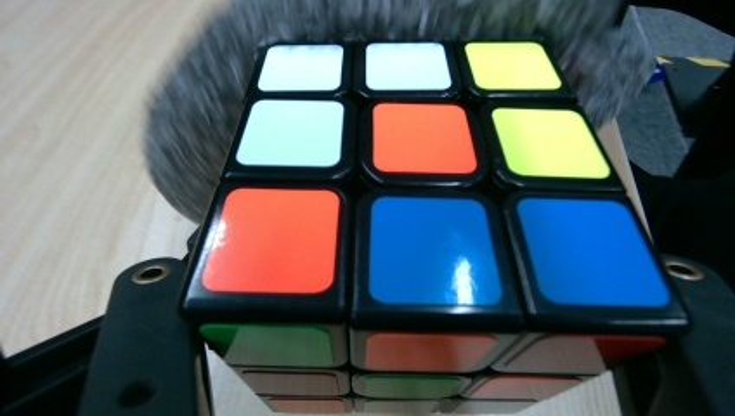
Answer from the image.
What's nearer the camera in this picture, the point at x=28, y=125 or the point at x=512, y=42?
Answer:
the point at x=512, y=42
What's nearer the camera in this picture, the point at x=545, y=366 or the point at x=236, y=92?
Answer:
the point at x=545, y=366
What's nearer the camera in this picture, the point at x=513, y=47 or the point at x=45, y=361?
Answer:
the point at x=45, y=361
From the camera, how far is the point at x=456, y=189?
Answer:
approx. 7.0 cm
